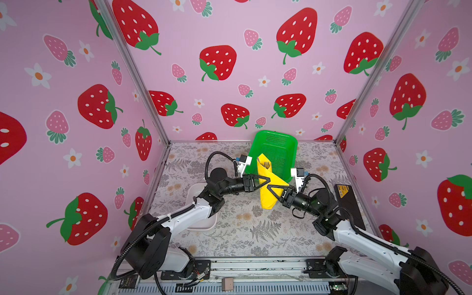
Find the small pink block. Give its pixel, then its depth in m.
(227, 283), 0.701 m
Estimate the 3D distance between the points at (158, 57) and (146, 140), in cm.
45.0
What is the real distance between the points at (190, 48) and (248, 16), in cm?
29.3
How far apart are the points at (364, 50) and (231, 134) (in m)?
0.829
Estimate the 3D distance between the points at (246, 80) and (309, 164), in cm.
62.3
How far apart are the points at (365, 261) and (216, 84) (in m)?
0.985
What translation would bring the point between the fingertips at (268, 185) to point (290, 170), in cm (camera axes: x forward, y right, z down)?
-2.9, 7.8, -5.9
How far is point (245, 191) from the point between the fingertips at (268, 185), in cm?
10.3
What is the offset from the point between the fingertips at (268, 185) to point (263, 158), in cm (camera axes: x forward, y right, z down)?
2.6, -1.7, -10.5
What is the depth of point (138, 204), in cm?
94.5
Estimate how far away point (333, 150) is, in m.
1.209
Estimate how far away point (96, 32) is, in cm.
68.4
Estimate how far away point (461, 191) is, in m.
0.559
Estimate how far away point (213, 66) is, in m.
0.897
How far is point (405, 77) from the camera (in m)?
0.750
